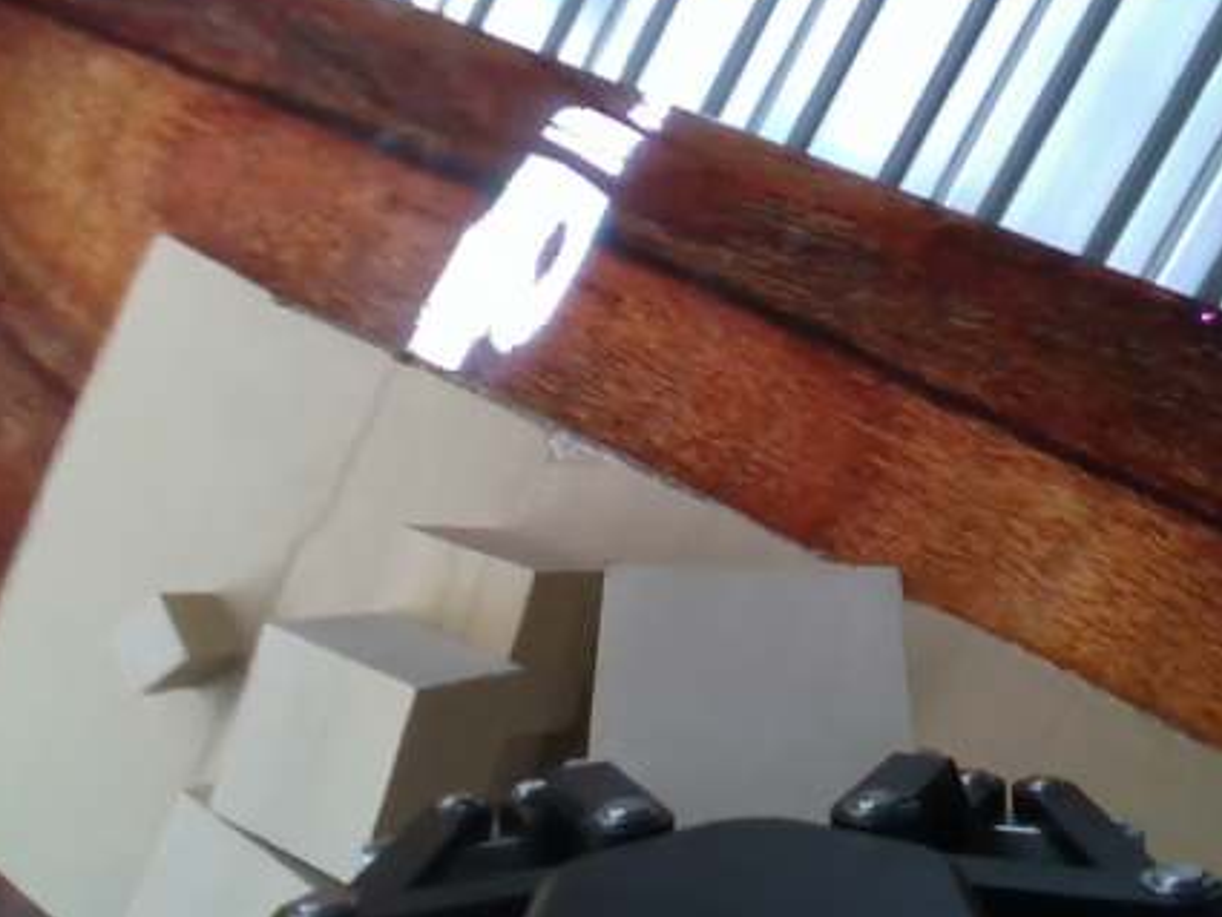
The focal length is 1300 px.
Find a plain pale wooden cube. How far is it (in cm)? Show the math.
Position in the image: (179, 642)
Endpoints: (161, 597), (194, 686)
Apparent size = √((194 - 161)² + (686 - 597)²) = 95 px
True size ≈ 4.1 cm
Distance = focal length × true size / apparent size = 1300 × 4.1 / 95 = 56.1 cm
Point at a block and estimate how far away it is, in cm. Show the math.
Position in the image: (378, 717)
Endpoints: (327, 868), (431, 631)
Apparent size = √((431 - 327)² + (868 - 631)²) = 259 px
True size ≈ 7.8 cm
Distance = focal length × true size / apparent size = 1300 × 7.8 / 259 = 39.2 cm
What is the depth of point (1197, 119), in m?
0.438
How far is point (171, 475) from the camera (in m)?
0.570
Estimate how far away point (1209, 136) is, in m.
0.435
